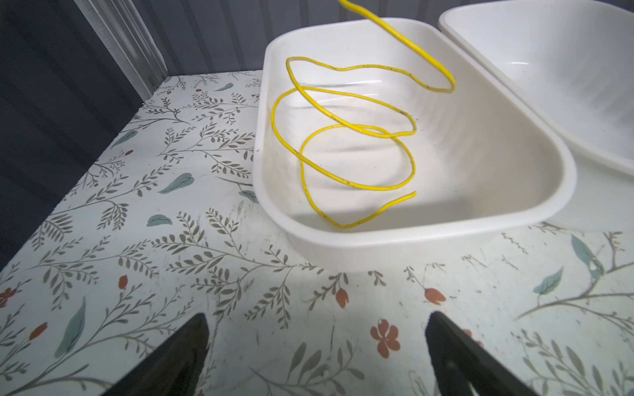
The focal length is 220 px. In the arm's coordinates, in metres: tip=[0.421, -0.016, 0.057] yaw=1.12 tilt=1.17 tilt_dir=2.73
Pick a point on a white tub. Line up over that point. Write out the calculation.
White tub: at (494, 180)
Going straight down, the gripper lands at: (322, 345)
Gap right in the picture ≈ 0.118 m
Gap up in the picture ≈ 0.079 m
Picture right, in the arm's axes = (cos(yaw), sin(yaw)) = (cos(1.12), sin(1.12)) = (0.436, 0.900)
Picture up, in the arm's axes = (-sin(yaw), cos(yaw)) = (-0.900, 0.436)
Move = gap right * picture right + gap up * picture up = 0.118 * (0.436, 0.900) + 0.079 * (-0.900, 0.436) = (-0.020, 0.141) m
Goal = tip + move = (0.421, -0.016) + (-0.020, 0.141) = (0.401, 0.125) m
Distance to move = sqrt((-0.020)^2 + 0.141^2) = 0.142 m
Lined up before moving (within 0.02 m)? 0.142 >= 0.02, so no
